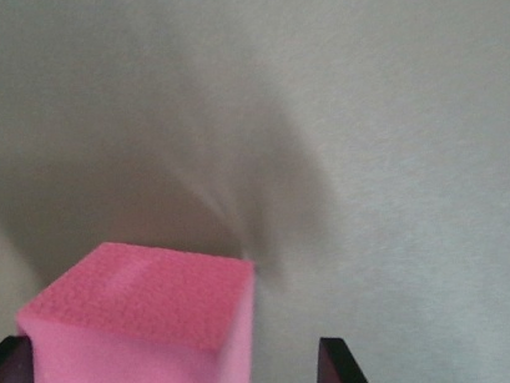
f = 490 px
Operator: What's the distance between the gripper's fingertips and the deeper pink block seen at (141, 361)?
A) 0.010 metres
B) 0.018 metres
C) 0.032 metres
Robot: C
